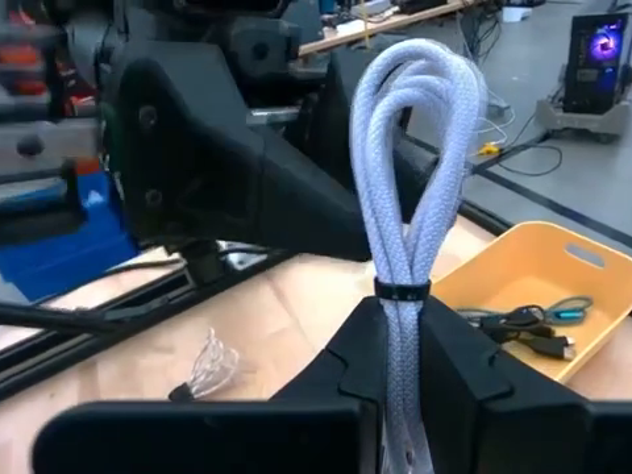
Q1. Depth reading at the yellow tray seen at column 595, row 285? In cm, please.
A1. Roughly 43.4cm.

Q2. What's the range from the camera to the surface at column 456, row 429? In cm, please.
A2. Depth: 6.5cm.

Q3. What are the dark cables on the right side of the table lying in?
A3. A yellow-orange tray

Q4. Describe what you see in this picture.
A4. A bundled white braided cable is held up in black gripper fingers above a light tabletop, with another black robot part behind it and a yellow-orange tray of cables to the right.

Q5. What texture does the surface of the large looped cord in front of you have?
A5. A braided, woven texture

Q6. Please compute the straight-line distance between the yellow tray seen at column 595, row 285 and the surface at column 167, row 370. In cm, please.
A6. Roughly 50.2cm.

